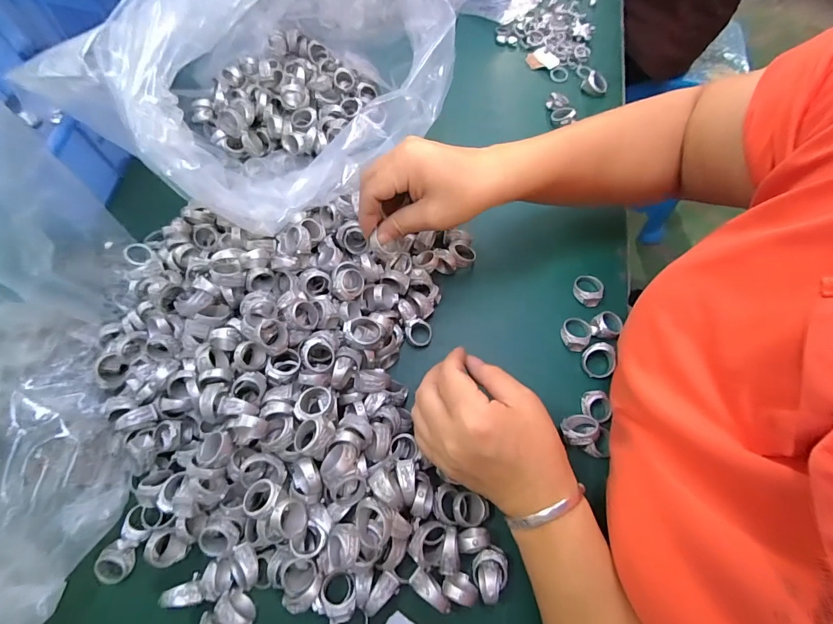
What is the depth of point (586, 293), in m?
0.37
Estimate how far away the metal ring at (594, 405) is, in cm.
32.6
